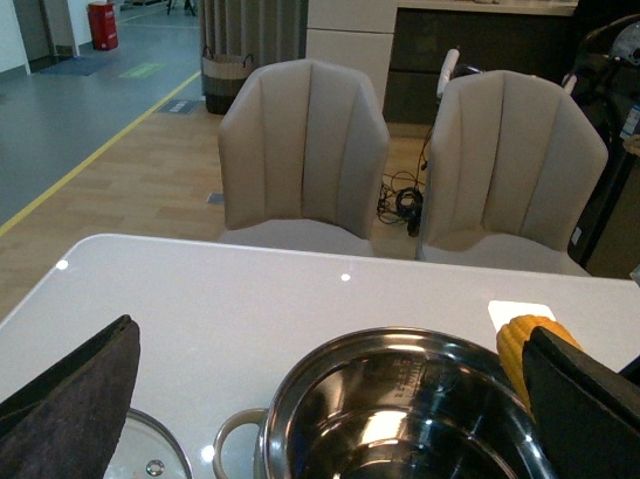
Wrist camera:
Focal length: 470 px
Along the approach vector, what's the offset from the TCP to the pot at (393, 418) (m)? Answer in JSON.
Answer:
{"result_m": 0.20}
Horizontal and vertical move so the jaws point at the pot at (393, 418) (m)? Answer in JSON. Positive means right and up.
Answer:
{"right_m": 0.09, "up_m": -0.27}
